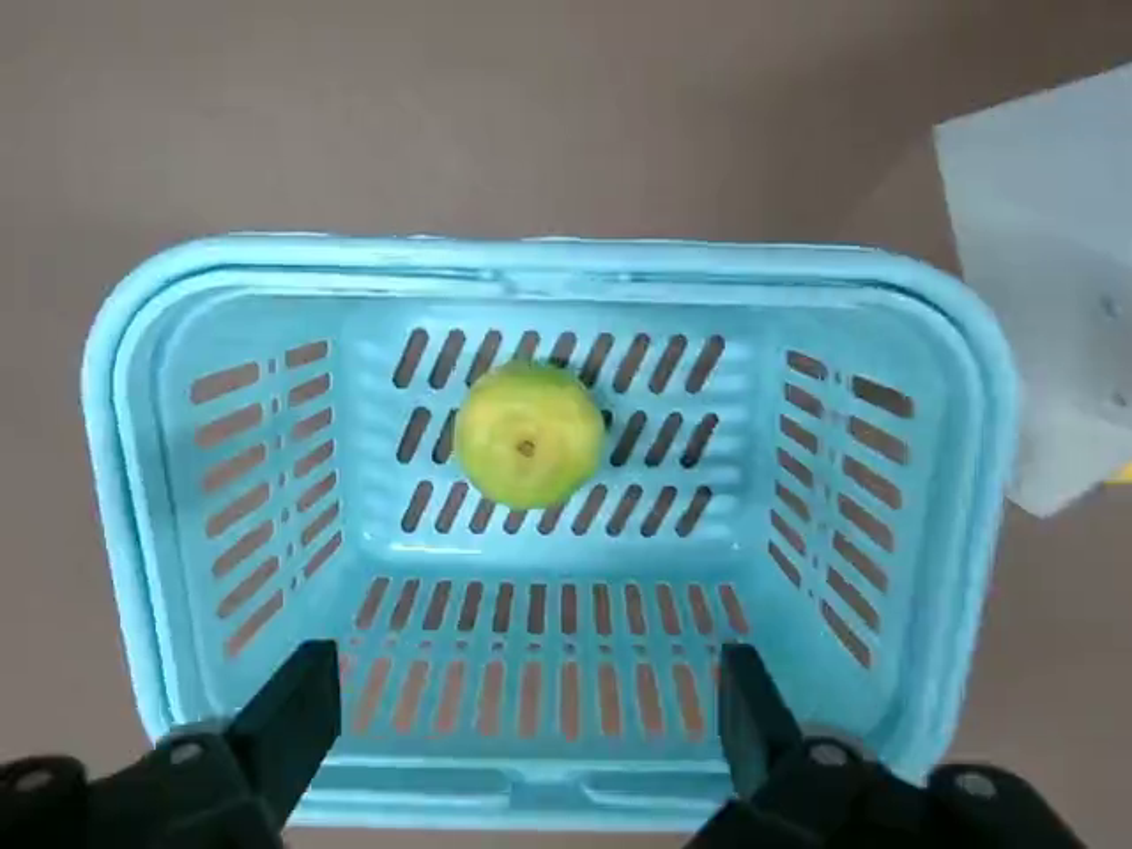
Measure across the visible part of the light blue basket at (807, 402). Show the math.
Real size ≈ 32.0 cm
Edge pixels: (104, 527), (992, 540)
Size in pixels = √((992 - 104)² + (540 - 527)²) = 888 px
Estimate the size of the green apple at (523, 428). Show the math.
Real size ≈ 7.8 cm
Edge pixels: (490, 372), (566, 498)
Size in pixels = √((566 - 490)² + (498 - 372)²) = 147 px
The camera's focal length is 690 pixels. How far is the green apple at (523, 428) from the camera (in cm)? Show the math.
Depth = focal length × real size / size in pixels = 690 × 7.8 / 147 = 36.6 cm
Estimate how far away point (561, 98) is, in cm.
37.2
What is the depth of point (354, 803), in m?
0.279
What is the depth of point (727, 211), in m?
0.388
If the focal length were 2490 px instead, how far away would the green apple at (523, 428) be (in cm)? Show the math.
Depth = focal length × real size / size in pixels = 2490 × 7.8 / 147 = 132.1 cm
